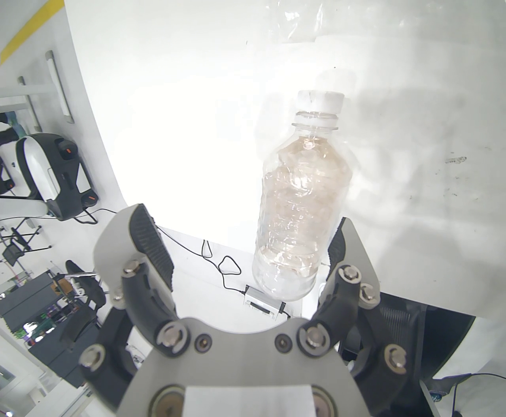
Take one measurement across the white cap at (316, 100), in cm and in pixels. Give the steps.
Physical span ≈ 3.5 cm
Edge pixels: (297, 99), (342, 103)
Apparent span = √((342 - 297)² + (103 - 99)²) = 45 px
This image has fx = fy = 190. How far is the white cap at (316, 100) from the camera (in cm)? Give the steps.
Distance = focal length × physical span / apparent span = 190 × 3.5 / 45 = 14.8 cm
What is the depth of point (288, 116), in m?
0.162
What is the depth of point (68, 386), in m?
3.599
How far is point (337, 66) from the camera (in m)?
0.132
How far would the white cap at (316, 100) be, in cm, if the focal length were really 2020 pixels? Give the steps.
Distance = focal length × physical span / apparent span = 2020 × 3.5 / 45 = 157.1 cm
